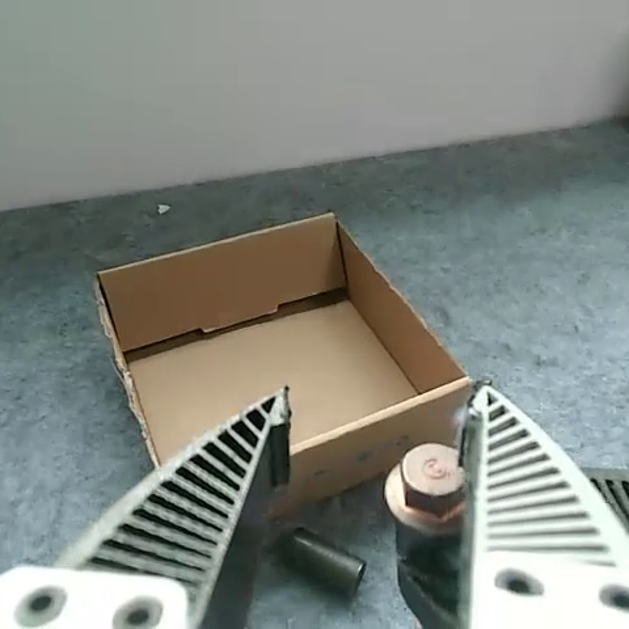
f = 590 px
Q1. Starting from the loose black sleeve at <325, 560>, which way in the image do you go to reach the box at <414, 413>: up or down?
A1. up

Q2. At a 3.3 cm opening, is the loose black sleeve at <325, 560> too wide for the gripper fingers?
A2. no

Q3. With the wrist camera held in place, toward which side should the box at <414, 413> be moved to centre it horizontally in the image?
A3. left

